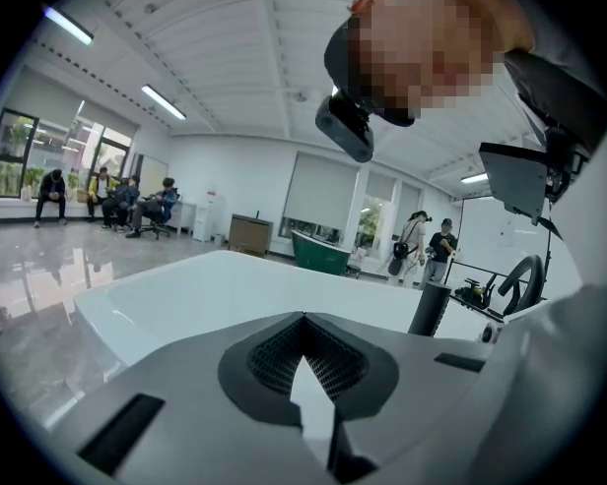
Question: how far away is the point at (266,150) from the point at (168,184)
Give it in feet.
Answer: 7.3 feet

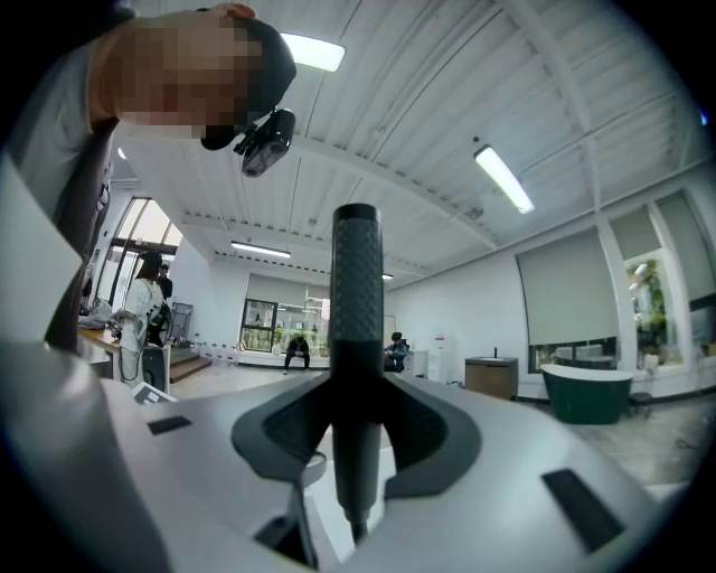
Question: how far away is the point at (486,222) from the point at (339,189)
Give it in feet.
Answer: 7.4 feet

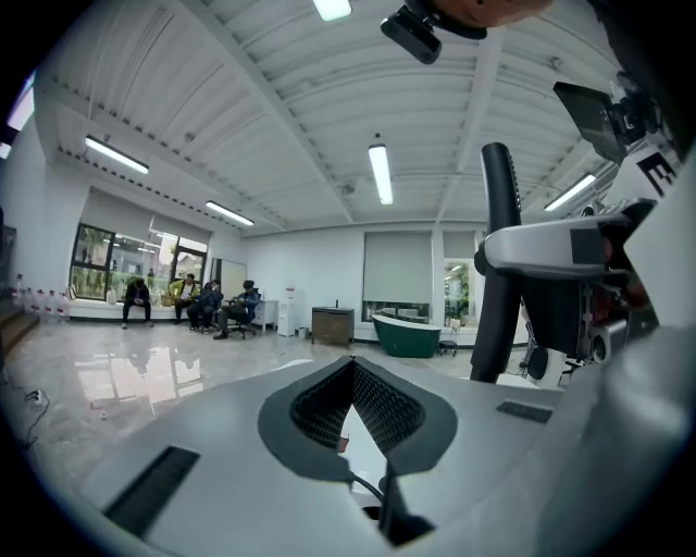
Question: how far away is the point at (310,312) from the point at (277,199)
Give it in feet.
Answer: 8.4 feet

